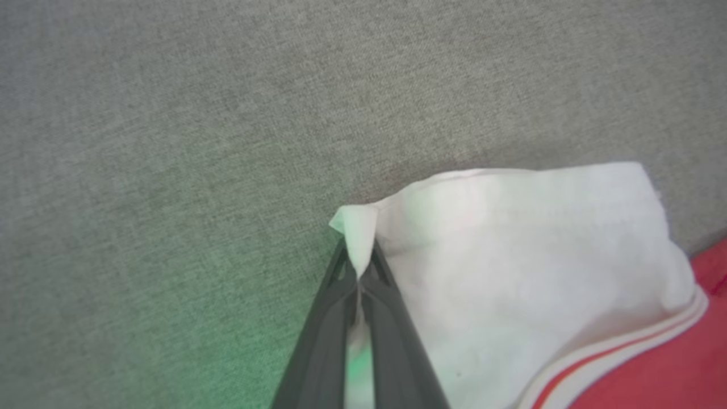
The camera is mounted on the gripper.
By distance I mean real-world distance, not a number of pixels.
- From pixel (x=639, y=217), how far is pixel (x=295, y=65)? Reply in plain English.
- Approximately 135 mm.
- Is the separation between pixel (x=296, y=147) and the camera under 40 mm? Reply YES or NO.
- NO
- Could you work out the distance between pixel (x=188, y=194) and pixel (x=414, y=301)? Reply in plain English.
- Roughly 82 mm in a straight line.
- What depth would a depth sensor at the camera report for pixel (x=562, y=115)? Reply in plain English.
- Approximately 104 mm.
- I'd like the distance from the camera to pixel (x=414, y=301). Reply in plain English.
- 90 mm from the camera.
